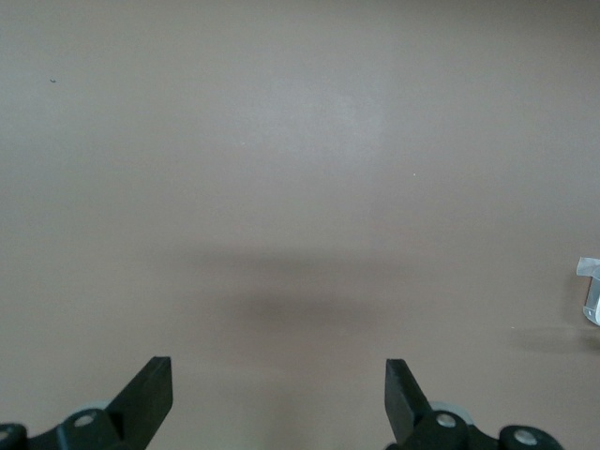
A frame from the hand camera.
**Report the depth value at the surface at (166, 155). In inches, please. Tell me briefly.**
Along the camera's viewing axis, the surface at (166, 155) is 22.7 inches out.

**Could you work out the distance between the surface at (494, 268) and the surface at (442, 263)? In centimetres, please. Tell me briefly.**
The surface at (494, 268) and the surface at (442, 263) are 8.5 centimetres apart.

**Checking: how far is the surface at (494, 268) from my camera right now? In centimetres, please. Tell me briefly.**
From the viewpoint of this photo, the surface at (494, 268) is 59.0 centimetres away.

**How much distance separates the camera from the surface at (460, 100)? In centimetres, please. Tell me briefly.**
The surface at (460, 100) is at a depth of 55.4 centimetres.

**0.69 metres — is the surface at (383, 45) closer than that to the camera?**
yes

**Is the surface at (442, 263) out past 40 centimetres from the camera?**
yes

